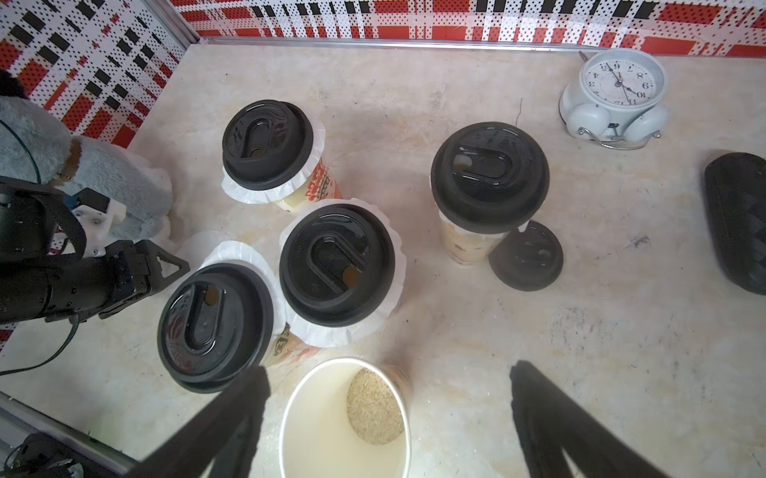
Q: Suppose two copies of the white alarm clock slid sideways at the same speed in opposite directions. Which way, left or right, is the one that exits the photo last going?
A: left
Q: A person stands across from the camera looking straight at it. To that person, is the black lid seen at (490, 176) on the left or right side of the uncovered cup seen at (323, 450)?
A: left
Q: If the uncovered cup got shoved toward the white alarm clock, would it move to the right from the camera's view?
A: yes
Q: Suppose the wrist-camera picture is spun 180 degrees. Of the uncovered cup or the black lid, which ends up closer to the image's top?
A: the uncovered cup
